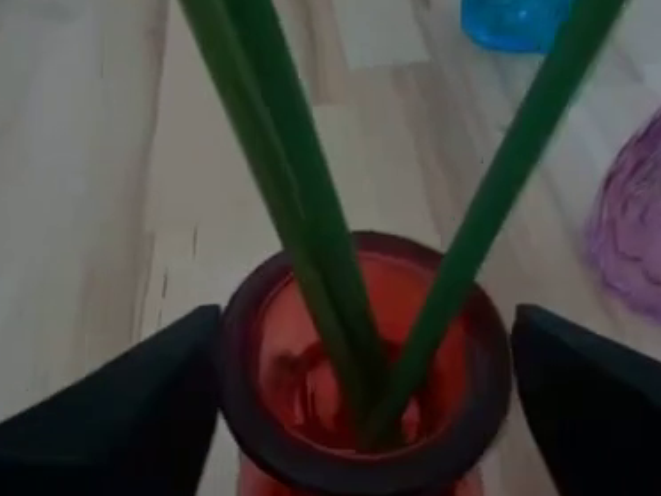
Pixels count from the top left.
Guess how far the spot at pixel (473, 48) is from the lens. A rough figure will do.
Close to 29 cm.

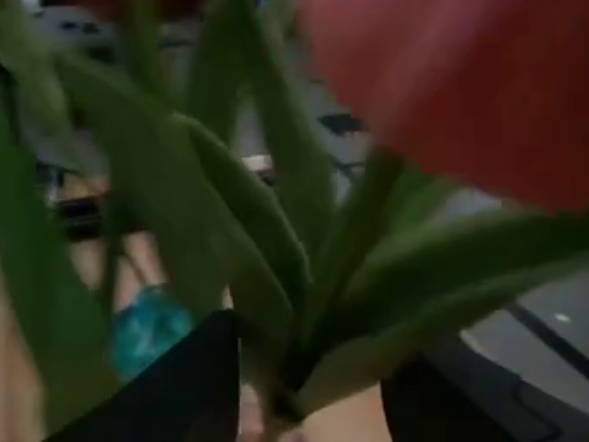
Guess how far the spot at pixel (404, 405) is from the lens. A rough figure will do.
Close to 9 cm.

